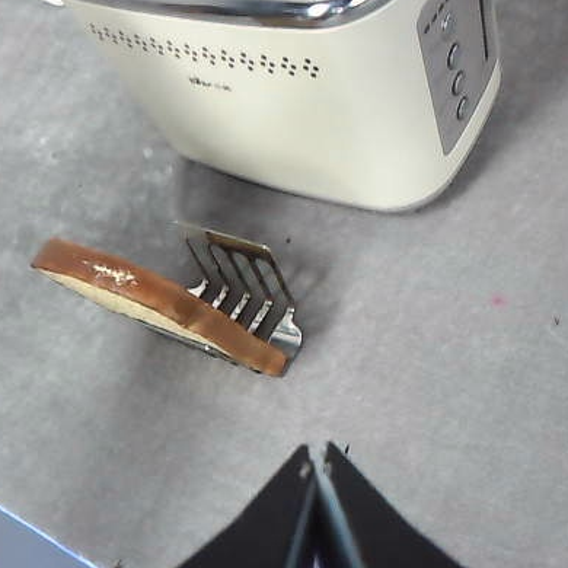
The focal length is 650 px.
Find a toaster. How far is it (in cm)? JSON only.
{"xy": [342, 95], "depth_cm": 34.9}
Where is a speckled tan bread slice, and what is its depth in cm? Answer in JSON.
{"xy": [133, 292], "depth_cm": 31.7}
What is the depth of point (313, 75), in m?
0.34
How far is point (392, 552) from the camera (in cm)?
8.7
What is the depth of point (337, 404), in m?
0.42
